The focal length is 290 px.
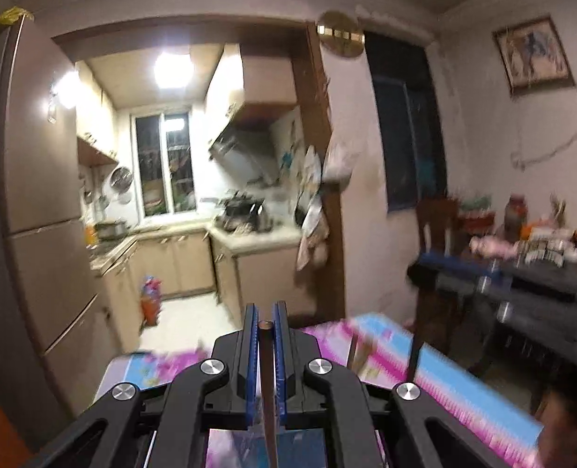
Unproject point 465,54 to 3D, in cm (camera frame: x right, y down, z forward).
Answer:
(151.8, -148.2, 171.4)

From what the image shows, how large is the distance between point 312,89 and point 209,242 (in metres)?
1.998

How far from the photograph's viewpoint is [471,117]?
6.262 feet

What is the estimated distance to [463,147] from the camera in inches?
80.07

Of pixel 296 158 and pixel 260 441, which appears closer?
pixel 260 441

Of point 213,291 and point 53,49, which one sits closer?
point 53,49

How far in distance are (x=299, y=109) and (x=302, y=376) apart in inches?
74.80

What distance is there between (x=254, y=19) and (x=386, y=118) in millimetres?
1069

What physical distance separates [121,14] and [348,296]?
213.4 cm

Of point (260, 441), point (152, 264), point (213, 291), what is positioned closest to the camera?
point (260, 441)

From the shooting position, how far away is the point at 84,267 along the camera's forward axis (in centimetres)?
97.9

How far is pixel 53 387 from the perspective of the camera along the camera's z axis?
1.866 feet

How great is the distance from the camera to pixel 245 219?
226.0 cm

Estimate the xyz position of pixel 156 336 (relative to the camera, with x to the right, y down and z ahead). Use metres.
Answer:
(-1.116, 0.886, 2.181)

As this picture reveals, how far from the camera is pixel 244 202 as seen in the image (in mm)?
2266

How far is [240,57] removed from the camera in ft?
5.184

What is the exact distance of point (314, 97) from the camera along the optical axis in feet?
5.141

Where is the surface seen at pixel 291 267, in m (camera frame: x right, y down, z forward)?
(0.018, 0.218, 1.863)

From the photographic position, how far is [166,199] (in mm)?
3351

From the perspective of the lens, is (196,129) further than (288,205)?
Yes

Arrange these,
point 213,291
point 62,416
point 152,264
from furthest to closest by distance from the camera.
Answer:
point 213,291
point 152,264
point 62,416

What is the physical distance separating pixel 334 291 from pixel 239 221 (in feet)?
3.149

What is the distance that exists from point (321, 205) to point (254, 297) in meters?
0.716
